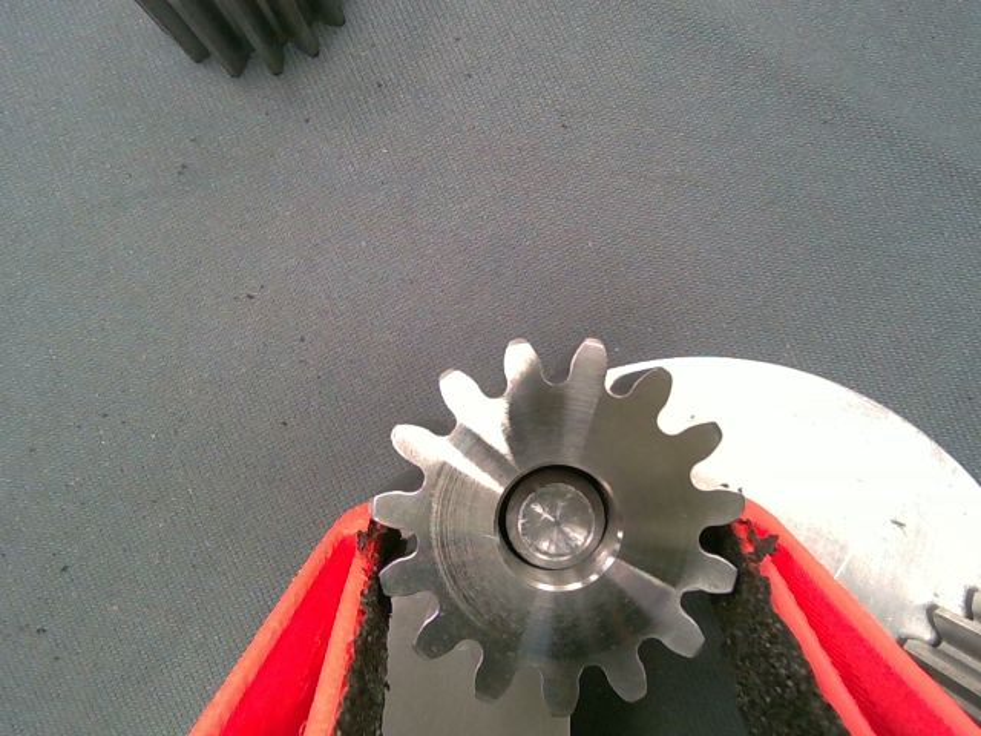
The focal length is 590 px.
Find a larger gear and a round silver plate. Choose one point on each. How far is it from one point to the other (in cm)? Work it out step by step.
Larger gear: pixel (558, 529), depth ≈ 7.7 cm
Round silver plate: pixel (859, 460), depth ≈ 11.0 cm
Difference across the image ≈ 6.0 cm
Depth difference = 11.0 - 7.7 = 3.3 cm
Distance = sqrt(difference across the image^2 + depth difference^2) = sqrt(6.0^2 + 3.3^2) = 6.8 cm
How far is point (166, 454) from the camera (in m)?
0.116
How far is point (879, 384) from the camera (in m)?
0.117
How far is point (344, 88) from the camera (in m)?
0.118
